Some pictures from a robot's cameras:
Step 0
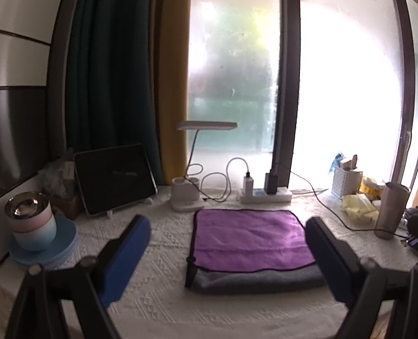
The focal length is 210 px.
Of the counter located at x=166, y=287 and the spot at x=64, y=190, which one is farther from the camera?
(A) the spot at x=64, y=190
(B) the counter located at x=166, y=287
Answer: A
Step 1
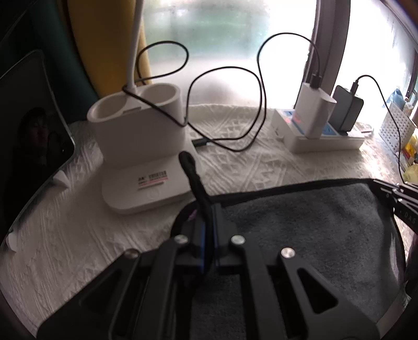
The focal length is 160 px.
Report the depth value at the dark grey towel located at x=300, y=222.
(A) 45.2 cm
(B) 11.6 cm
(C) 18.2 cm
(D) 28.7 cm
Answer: B
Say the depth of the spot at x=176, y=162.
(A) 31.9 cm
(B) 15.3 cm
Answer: B
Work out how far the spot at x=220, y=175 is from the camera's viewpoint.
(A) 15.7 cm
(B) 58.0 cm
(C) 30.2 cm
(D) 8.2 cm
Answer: A
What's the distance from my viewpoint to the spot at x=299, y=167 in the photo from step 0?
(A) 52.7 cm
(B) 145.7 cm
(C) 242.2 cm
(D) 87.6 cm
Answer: D
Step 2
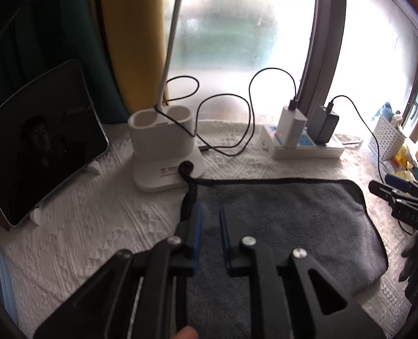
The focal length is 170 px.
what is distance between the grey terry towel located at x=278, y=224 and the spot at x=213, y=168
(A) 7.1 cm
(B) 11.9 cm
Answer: B
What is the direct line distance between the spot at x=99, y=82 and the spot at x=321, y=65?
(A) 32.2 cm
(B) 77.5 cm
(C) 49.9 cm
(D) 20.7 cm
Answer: C
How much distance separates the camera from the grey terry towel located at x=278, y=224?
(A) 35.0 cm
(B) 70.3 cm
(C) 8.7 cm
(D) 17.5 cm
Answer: D
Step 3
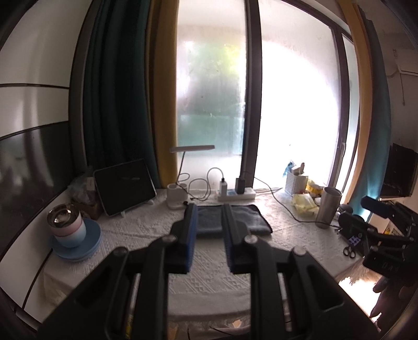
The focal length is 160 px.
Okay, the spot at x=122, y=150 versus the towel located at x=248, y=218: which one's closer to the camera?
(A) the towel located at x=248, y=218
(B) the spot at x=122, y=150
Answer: A
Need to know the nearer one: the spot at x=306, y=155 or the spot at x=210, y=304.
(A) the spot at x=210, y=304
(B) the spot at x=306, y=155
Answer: A
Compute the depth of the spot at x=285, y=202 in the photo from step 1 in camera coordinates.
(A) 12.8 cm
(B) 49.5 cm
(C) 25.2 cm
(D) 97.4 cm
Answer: A
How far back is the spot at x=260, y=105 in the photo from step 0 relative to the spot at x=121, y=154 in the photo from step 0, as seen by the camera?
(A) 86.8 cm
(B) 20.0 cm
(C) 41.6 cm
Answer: B
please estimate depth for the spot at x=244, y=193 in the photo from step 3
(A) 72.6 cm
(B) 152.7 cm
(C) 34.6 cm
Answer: A
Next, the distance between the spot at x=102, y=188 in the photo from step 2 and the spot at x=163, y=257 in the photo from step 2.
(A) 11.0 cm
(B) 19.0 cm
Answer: B
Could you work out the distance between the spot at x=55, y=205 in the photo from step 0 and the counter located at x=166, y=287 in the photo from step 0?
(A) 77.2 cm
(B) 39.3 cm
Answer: B
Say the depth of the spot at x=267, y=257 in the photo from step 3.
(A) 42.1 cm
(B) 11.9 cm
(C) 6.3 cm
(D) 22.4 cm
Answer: C
